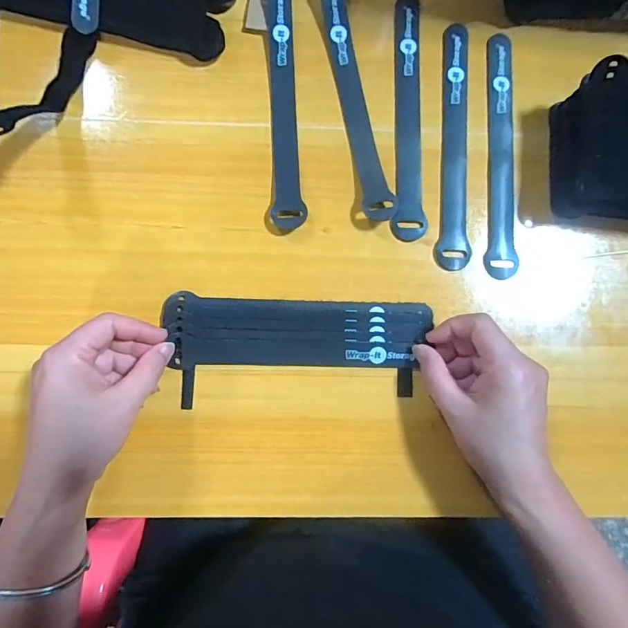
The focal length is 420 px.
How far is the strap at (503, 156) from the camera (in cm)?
34.2
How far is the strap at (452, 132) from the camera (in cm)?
34.7
